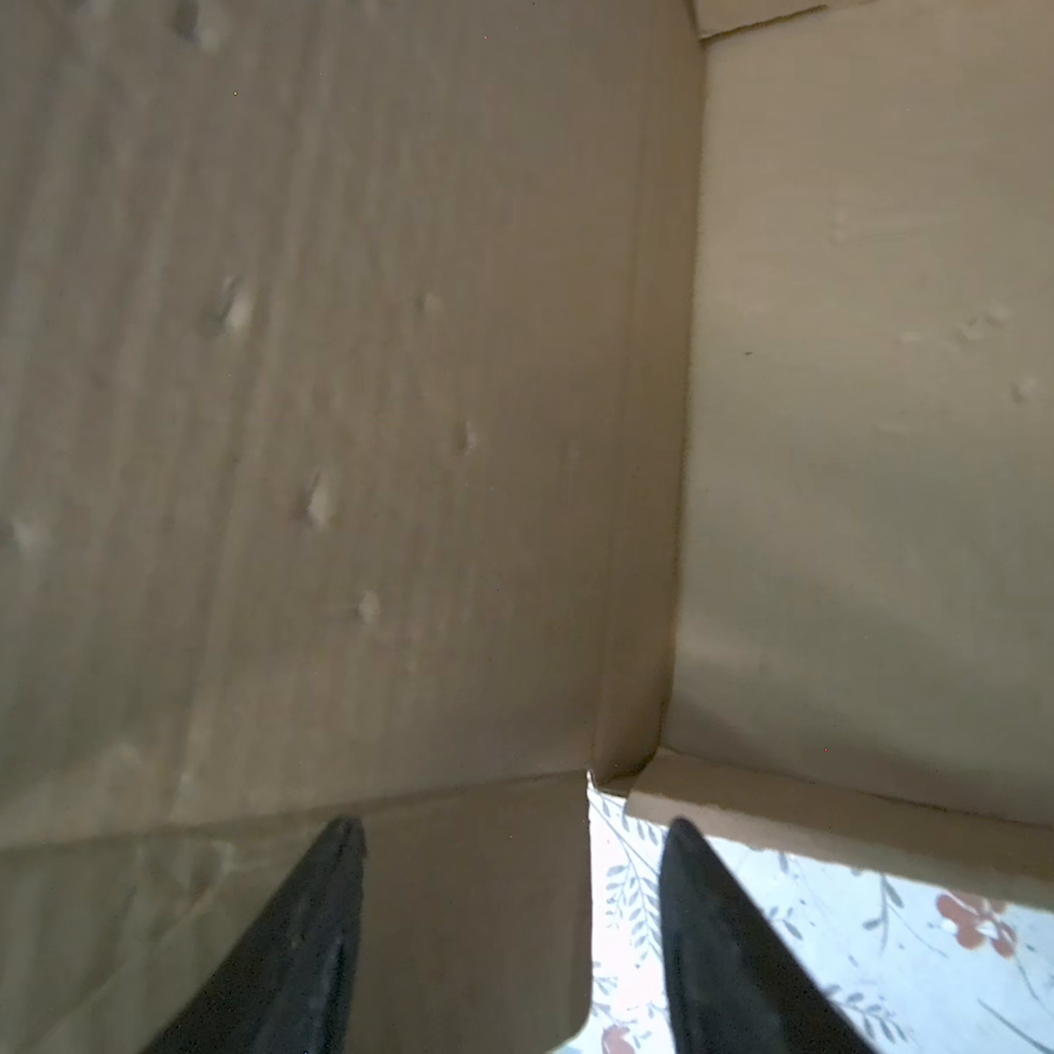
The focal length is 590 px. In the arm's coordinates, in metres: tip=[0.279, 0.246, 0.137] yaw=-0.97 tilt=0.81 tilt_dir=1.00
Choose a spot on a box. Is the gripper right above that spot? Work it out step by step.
Box: at (216, 529)
Going straight down, the gripper lands at: (633, 764)
Offset right in the picture ~ -0.031 m
Offset up in the picture ~ 0.045 m
Picture right, in the arm's axes = (cos(yaw), sin(yaw)) = (cos(-0.97), sin(-0.97)) = (0.565, -0.825)
Picture up, in the arm's axes = (-sin(yaw), cos(yaw)) = (0.825, 0.565)
Move = offset right * picture right + offset up * picture up = -0.031 * (0.565, -0.825) + 0.045 * (0.825, 0.565) = (0.020, 0.051) m
Goal = tip + move = (0.279, 0.246) + (0.020, 0.051) = (0.299, 0.297) m
Distance to move = sqrt(0.020**2 + 0.051**2) = 0.055 m
Lined up (within 0.02 m)? 0.055 >= 0.02, so no
